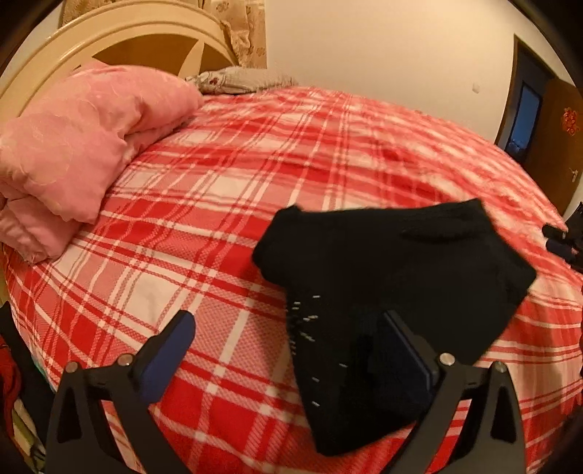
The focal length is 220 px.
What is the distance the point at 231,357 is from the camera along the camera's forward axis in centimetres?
13.8

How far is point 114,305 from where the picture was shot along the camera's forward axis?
154 millimetres

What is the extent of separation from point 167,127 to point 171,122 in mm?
14

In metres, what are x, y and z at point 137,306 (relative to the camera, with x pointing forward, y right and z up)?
(0.156, -0.126, -0.049)

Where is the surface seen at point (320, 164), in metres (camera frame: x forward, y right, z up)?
(0.316, 0.054, 0.127)

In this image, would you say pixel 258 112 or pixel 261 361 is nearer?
pixel 261 361

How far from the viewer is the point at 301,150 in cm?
35.1

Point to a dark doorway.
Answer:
(528, 117)

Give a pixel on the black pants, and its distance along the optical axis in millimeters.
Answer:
(393, 276), 139 millimeters

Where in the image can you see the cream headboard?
[121, 32]

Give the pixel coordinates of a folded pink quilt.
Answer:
(76, 145)

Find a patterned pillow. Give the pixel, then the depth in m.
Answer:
(241, 78), 0.773 m

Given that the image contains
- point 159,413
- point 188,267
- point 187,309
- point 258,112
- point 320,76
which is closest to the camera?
point 159,413

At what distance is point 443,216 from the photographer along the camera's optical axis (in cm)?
18.0

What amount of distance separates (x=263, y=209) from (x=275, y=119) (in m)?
0.345

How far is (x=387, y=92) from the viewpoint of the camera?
1.517 meters

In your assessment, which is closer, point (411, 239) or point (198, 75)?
point (411, 239)

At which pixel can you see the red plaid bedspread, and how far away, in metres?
(226, 189), 0.259 metres

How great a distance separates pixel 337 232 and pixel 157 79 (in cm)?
46.6

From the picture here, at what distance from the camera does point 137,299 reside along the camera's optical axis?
0.524 feet

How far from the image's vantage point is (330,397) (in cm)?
9.8

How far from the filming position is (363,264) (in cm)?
14.5

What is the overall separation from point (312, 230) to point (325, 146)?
275mm
